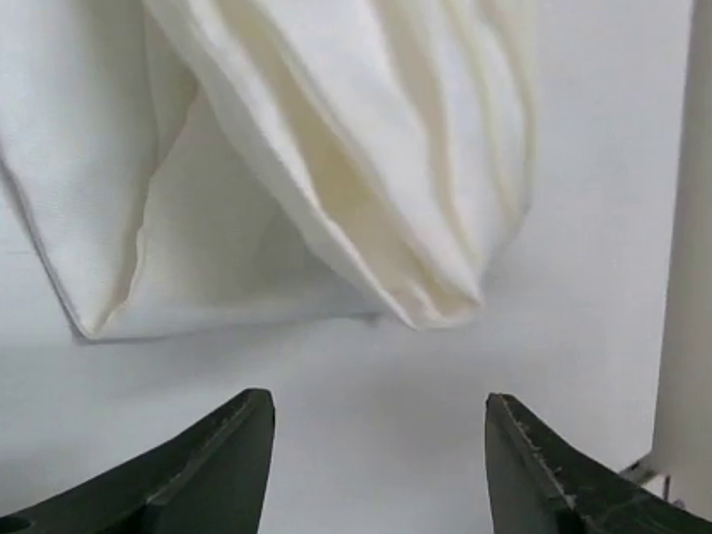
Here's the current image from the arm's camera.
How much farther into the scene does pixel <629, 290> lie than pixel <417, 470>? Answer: 25.7 centimetres
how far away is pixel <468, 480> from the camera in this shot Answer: 42.9 centimetres
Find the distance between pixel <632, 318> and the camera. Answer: 65.7 centimetres
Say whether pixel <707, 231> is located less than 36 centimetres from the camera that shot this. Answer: no
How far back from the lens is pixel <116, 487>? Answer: 9.1 centimetres
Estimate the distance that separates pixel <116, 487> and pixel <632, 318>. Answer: 64.7 centimetres
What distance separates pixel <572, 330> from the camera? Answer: 54.3 centimetres
